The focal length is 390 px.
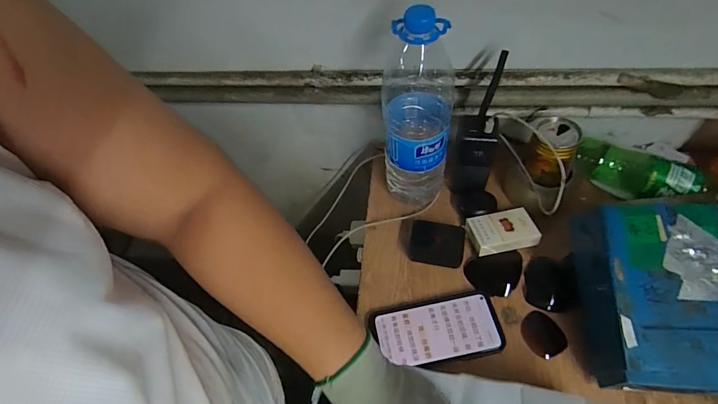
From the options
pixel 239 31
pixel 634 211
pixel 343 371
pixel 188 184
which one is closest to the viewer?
pixel 188 184

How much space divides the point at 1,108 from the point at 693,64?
0.741m

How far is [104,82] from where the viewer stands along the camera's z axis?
230mm

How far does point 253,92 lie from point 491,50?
361 mm

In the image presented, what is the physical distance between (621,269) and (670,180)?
24.1cm

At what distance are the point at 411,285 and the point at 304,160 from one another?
0.364 meters

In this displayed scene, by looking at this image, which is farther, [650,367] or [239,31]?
[239,31]

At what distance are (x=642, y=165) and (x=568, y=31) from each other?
229mm

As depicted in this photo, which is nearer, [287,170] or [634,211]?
[634,211]

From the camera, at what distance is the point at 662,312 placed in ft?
1.339

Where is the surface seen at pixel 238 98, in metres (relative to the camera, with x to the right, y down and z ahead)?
(-0.192, -0.166, 0.623)

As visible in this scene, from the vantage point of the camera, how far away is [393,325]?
517mm

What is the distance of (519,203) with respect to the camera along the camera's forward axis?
0.590 m

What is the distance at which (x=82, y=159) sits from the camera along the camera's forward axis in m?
0.222

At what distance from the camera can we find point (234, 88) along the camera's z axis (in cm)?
60.9

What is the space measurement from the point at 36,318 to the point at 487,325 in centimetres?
47.1

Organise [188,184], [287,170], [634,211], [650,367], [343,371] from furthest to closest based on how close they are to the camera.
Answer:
1. [287,170]
2. [634,211]
3. [650,367]
4. [343,371]
5. [188,184]

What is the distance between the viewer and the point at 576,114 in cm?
60.4

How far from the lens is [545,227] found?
0.591 meters

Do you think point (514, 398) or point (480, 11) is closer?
point (514, 398)

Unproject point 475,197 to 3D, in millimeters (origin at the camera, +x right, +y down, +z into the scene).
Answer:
(181, -7, 607)

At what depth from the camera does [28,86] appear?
19.1cm

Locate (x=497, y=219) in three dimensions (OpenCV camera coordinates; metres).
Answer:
(0.203, 0.026, 0.574)
